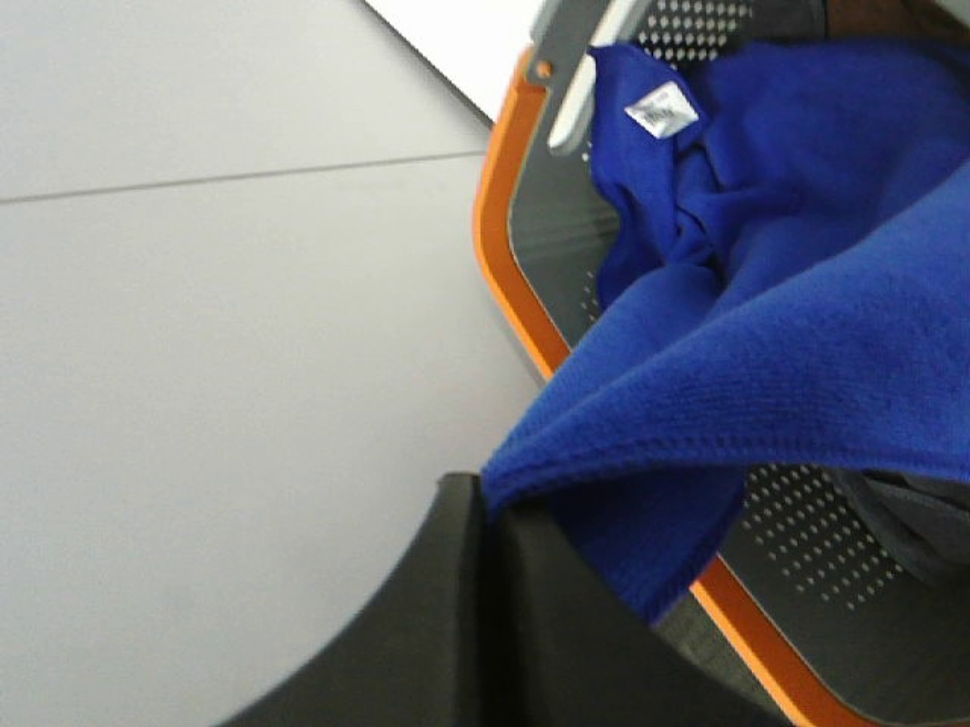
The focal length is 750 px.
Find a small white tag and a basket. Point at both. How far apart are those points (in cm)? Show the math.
Small white tag: at (663, 111), depth ≈ 44.6 cm
Basket: at (505, 288), depth ≈ 50.5 cm
Gap across the image ≈ 13.7 cm
Depth gap = 50.5 - 44.6 = 5.9 cm
Distance = sqrt(gap across the image^2 + depth gap^2) = sqrt(13.7^2 + 5.9^2) = 14.9 cm
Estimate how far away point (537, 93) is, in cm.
45.9
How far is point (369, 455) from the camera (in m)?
0.50
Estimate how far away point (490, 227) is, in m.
0.52
